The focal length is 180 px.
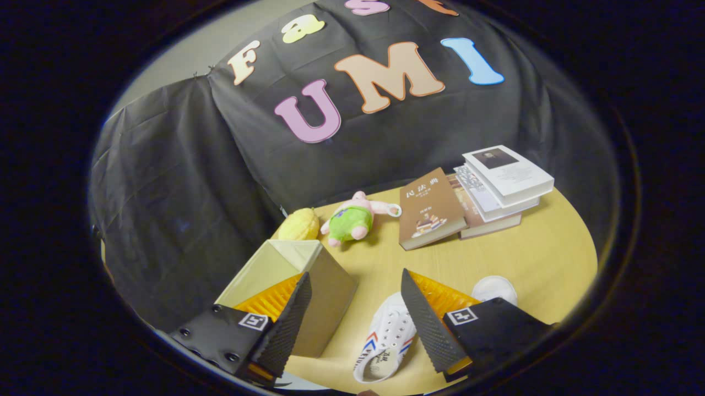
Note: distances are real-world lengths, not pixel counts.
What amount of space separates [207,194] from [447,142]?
1159 millimetres

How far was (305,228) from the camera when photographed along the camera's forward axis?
59.4 cm

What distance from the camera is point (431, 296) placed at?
96 mm

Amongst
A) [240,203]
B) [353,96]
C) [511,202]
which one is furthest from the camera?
[240,203]

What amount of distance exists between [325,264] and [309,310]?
0.10m

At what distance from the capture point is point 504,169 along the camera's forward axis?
35.3 cm

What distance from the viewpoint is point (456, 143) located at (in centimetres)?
63.6

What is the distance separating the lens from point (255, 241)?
877mm

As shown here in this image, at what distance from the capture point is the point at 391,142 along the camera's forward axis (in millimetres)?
713

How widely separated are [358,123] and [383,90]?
200 mm

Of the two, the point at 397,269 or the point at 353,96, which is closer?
the point at 397,269

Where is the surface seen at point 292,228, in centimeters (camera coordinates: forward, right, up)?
(59.9, -22.4, -9.4)

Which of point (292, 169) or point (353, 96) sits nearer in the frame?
point (353, 96)

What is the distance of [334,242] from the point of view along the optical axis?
1.653 ft

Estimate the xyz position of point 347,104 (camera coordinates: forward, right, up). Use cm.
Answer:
(64.6, -4.1, 48.5)

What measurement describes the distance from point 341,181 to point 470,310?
0.85 m

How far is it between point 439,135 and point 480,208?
436 millimetres

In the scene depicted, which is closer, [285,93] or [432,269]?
[432,269]

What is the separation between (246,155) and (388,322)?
1.11m

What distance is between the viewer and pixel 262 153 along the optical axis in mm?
868

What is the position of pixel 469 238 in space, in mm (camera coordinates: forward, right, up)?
(365, 268, -91)

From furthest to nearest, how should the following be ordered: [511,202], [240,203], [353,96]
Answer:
[240,203]
[353,96]
[511,202]

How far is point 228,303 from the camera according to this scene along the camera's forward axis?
0.27m
